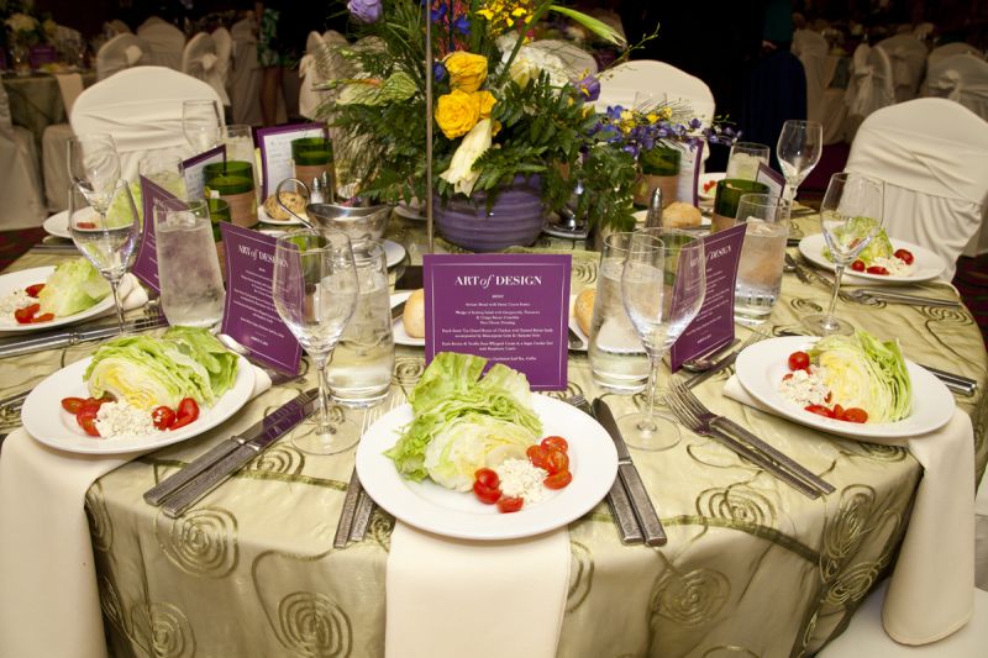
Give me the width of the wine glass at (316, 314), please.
I'd say 6.9cm.
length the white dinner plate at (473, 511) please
Estimated 22.5cm.
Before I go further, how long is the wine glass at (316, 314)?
It's about 21.3cm long.
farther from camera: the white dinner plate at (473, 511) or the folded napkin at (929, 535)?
The folded napkin is the more distant one.
